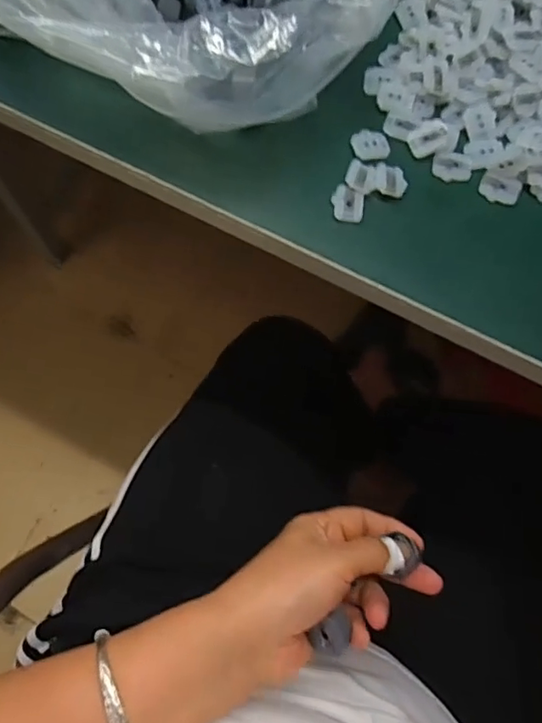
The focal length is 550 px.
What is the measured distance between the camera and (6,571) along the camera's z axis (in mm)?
409

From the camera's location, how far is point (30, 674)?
0.969 feet

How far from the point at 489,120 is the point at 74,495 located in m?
0.922

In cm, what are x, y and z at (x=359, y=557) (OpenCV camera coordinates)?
(5.2, 11.7, 33.0)

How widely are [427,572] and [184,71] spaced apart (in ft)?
1.047

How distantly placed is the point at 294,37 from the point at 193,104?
0.068 meters

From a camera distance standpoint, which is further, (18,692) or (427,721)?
(427,721)

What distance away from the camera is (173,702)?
28.8 centimetres

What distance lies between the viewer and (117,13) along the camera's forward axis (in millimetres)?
283

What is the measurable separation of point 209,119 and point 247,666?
0.305 meters

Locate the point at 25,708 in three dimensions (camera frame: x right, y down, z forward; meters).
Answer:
(-0.128, 0.180, 0.282)

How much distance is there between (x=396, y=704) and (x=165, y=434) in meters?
0.304

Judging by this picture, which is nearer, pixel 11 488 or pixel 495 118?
pixel 495 118

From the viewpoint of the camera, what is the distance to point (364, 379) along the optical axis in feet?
2.889

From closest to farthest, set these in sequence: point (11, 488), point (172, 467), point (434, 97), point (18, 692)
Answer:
point (18, 692)
point (434, 97)
point (172, 467)
point (11, 488)

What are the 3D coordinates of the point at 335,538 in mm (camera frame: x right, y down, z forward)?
(40, 112, 352)

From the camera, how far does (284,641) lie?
0.992 ft

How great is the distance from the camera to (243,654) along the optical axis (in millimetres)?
298

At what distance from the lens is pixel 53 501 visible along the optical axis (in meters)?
0.992

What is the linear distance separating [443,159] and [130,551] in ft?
1.355

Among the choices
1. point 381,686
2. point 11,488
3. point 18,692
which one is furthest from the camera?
point 11,488

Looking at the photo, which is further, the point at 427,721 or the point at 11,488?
the point at 11,488

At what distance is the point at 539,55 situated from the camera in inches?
13.18
